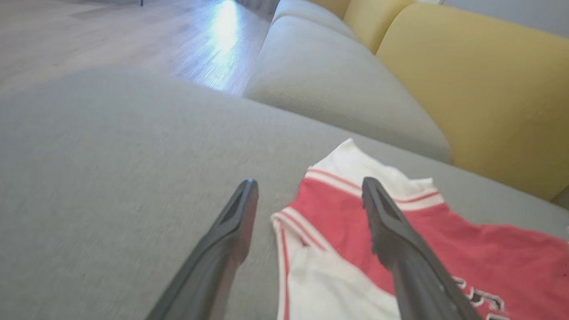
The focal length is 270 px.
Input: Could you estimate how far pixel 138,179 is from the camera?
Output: 0.227 m
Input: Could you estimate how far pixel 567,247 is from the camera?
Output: 0.264 m
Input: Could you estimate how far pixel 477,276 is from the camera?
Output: 0.238 m
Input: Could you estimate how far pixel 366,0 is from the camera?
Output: 1.956 m
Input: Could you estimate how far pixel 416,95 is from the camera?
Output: 0.978 m
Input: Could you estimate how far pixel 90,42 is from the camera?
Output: 1.236 m
